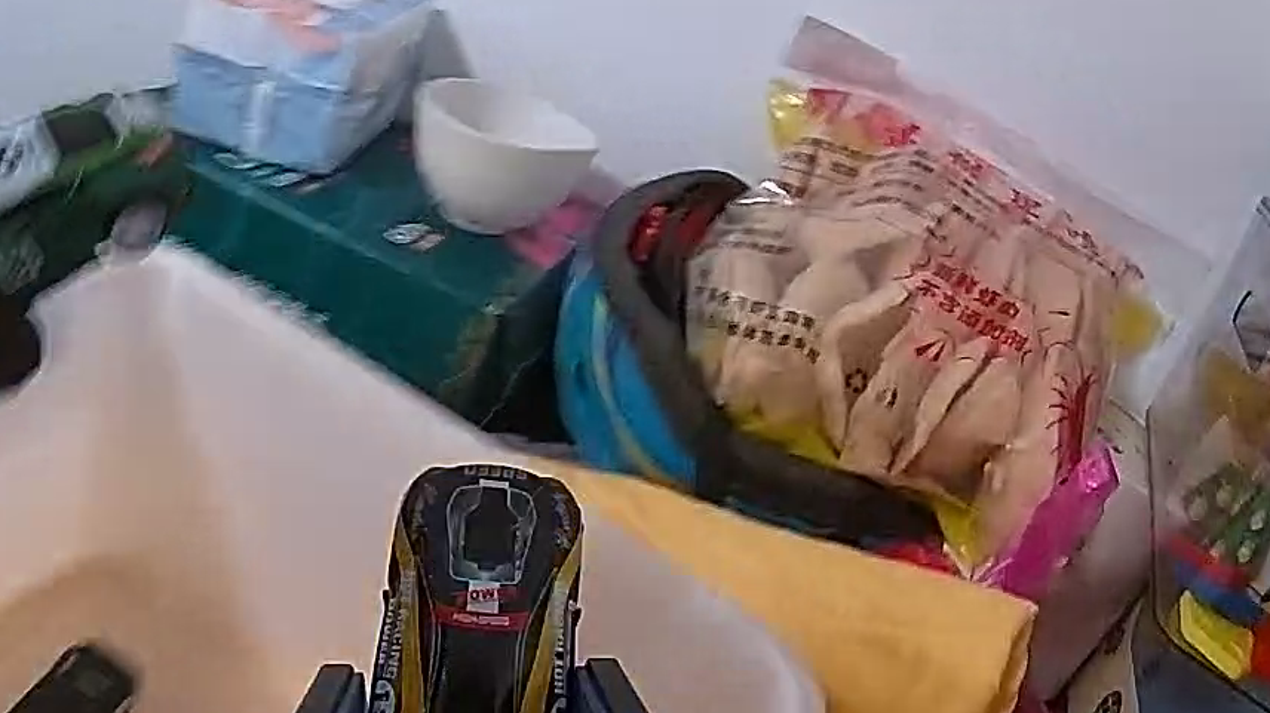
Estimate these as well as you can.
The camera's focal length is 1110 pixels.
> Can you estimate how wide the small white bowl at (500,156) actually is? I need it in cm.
That'd be about 9.0cm.
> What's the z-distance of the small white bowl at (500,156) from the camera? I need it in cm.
It's 55.6cm away.
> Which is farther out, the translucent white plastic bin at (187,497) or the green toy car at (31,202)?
The translucent white plastic bin is deeper.
